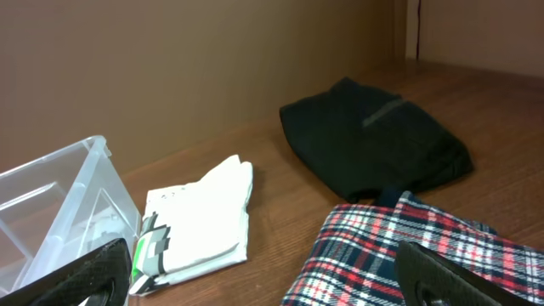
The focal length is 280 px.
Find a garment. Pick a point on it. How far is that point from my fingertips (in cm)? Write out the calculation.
Where the fingertips would meet: at (268, 253), depth ≈ 9.5 cm
Garment: at (369, 141), depth ≈ 34.9 cm
Forward = object depth − fingertip depth = 34.9 − 9.5 = 25.4 cm
Right of the fingertips ≈ 12.7 cm
Down from the fingertips ≈ -4.8 cm
Distance = √(forward² + right² + down²) = √(25.4² + 12.7² + (-4.8)²) = 28.8 cm
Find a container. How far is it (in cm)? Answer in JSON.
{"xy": [69, 209], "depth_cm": 23.7}
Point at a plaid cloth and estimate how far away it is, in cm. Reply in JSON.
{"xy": [346, 277], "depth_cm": 20.6}
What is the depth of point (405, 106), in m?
0.369
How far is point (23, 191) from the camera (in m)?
0.383
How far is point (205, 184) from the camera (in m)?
0.402
